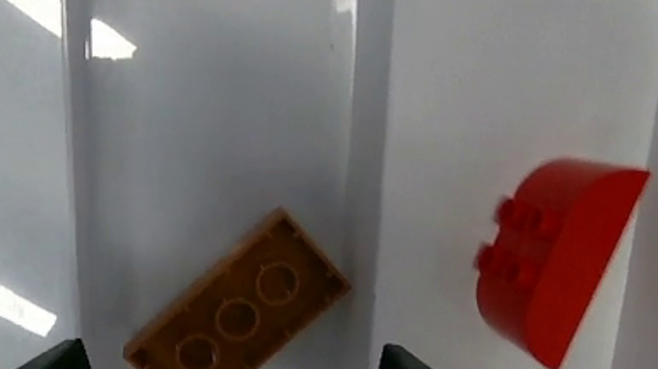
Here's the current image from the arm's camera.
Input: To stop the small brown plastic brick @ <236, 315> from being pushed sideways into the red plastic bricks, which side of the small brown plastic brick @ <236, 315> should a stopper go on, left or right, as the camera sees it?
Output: Right
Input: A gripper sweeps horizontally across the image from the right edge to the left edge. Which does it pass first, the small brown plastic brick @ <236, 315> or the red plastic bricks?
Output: The red plastic bricks
